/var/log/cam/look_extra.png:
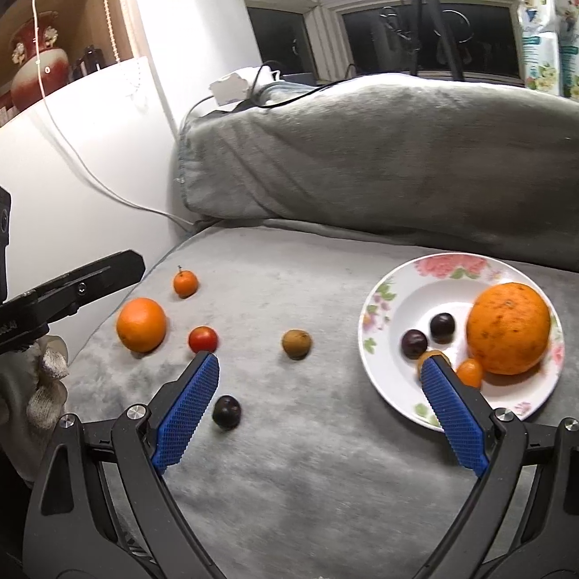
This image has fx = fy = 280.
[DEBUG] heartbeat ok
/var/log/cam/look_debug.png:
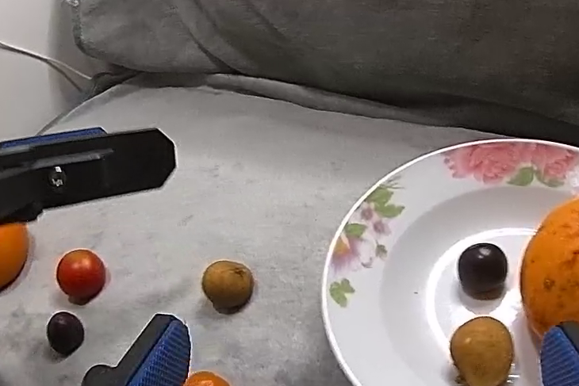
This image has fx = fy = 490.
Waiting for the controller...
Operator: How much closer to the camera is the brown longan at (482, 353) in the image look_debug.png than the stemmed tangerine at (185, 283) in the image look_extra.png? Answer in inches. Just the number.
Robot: 6.5
